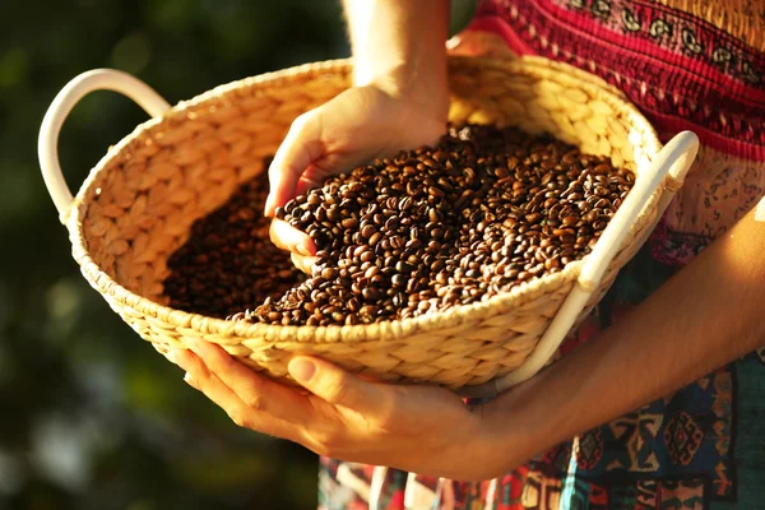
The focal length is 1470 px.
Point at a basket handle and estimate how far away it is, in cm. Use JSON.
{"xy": [606, 254], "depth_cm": 68.1}
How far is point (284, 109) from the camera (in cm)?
91.8
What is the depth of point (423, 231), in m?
0.794
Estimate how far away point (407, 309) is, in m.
0.731
